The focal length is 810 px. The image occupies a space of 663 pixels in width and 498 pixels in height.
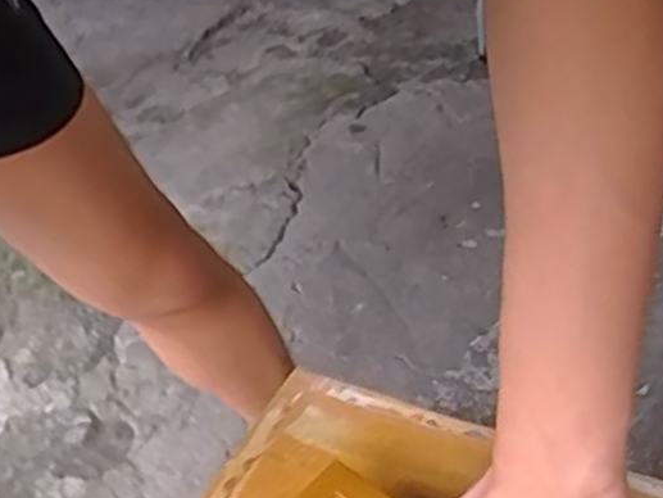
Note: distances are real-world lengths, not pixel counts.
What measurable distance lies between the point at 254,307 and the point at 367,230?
612 millimetres

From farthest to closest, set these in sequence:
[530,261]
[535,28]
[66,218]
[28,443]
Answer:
[28,443], [66,218], [530,261], [535,28]

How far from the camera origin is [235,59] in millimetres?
1893

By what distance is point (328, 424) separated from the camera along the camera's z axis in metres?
0.571

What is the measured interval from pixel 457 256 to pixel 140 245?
0.749 m

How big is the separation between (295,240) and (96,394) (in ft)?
1.264

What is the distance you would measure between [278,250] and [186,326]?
65.4 centimetres

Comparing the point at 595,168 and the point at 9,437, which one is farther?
the point at 9,437

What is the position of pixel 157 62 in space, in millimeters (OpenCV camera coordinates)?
(-358, -411, 2008)

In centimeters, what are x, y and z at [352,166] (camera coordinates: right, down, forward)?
(4.8, -15.3, 157.4)

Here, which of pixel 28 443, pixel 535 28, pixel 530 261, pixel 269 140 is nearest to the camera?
pixel 535 28

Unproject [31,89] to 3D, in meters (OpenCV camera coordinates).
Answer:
(-0.182, -0.101, 0.603)

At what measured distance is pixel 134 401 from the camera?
1251mm

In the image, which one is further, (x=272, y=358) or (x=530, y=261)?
(x=272, y=358)

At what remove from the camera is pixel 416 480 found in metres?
0.521

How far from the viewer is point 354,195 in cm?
152.2

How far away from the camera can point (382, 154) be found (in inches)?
62.43

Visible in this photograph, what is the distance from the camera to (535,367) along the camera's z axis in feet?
0.964

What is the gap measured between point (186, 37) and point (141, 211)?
1.450 meters

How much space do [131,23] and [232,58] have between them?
0.361 metres

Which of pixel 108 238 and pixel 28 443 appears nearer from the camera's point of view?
pixel 108 238

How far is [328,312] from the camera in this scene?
4.321 ft

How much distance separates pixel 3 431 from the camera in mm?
1243
